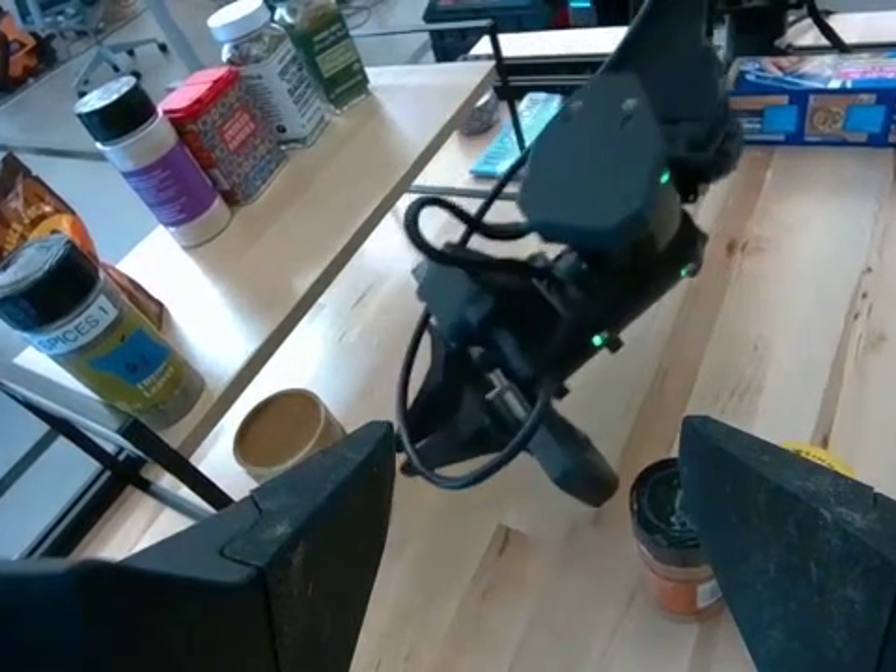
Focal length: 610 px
How wide is the black lid @ 42,282, for grasping purposes? A rough figure will do. -> Around 0.04 meters
